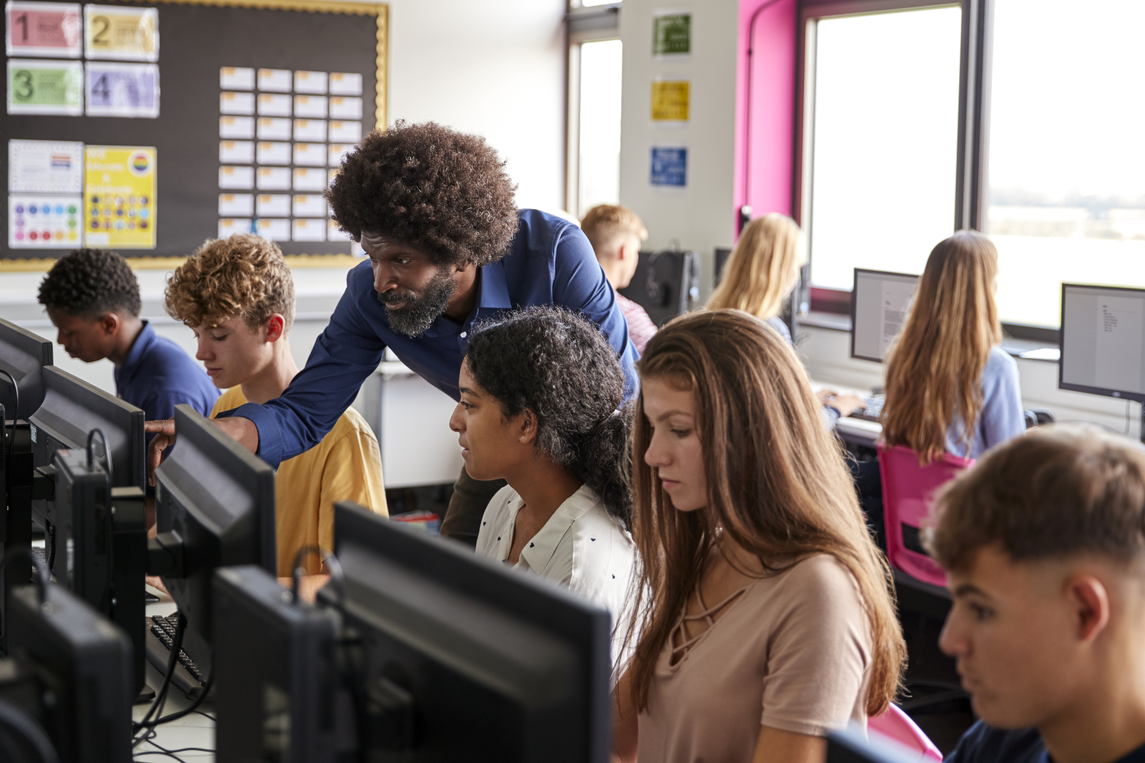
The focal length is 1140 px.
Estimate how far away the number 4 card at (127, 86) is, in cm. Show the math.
Endpoints: (85, 91), (159, 91)
True size ≈ 30.1 cm
Size in pixels = 159 − 85 = 74 px
Depth = focal length × true size ÷ size in pixels = 1140 × 30.1 ÷ 74 = 463.7 cm
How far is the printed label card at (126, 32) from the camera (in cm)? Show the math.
Endpoints: (84, 32), (159, 32)
True size ≈ 30.0 cm
Size in pixels = 159 − 84 = 75 px
Depth = focal length × true size ÷ size in pixels = 1140 × 30.0 ÷ 75 = 456.0 cm
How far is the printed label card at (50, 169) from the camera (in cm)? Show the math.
Endpoints: (8, 166), (82, 166)
True size ≈ 29.2 cm
Size in pixels = 82 − 8 = 74 px
Depth = focal length × true size ÷ size in pixels = 1140 × 29.2 ÷ 74 = 449.8 cm
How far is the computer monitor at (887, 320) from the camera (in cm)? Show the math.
Endpoints: (878, 270), (878, 362)
True size ≈ 31.5 cm
Size in pixels = 362 − 270 = 92 px
Depth = focal length × true size ÷ size in pixels = 1140 × 31.5 ÷ 92 = 390.3 cm
